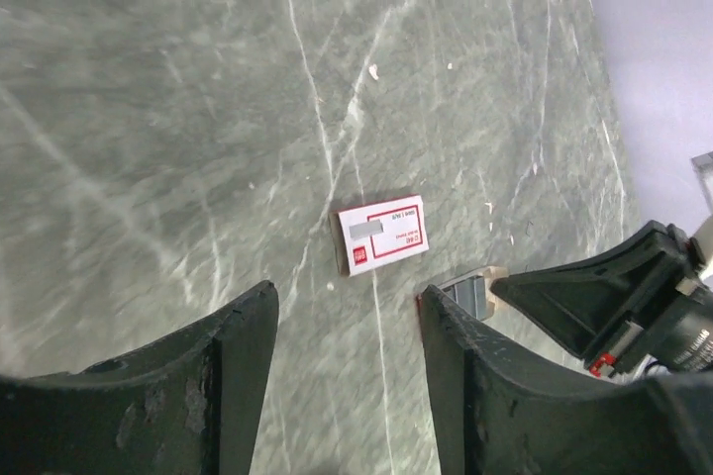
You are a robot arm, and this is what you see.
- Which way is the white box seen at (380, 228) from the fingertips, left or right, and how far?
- 1.4 centimetres right
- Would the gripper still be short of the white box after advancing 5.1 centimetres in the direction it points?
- Yes
